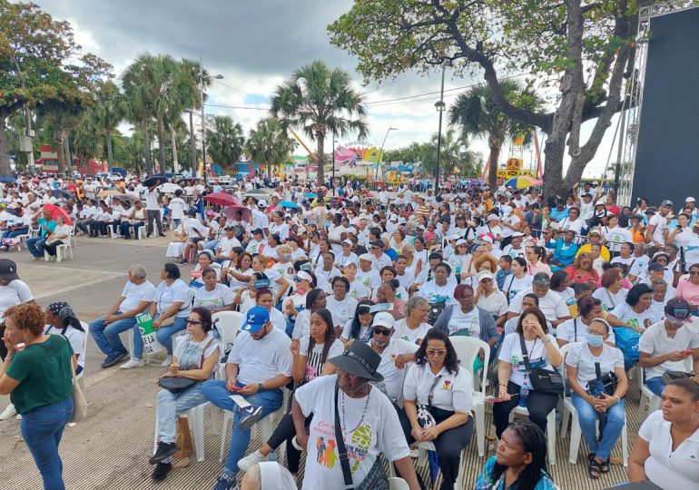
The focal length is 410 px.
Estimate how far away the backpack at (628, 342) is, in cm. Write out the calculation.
Endpoints: (626, 327), (626, 360)
Real size: about 36.3 cm
Size in pixels = 360 - 327 = 33 px
Depth = focal length * real size / size in pixels = 410 * 36.3 / 33 = 451.0 cm
